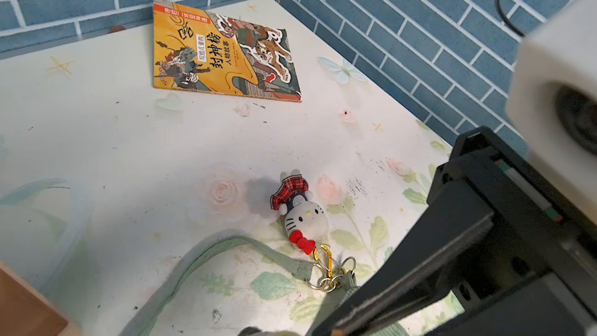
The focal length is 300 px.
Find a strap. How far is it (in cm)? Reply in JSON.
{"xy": [299, 267], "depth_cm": 37.3}
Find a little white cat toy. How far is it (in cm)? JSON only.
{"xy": [305, 220], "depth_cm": 38.2}
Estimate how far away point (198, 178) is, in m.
0.385
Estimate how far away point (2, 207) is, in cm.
29.0
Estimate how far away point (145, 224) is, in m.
0.332
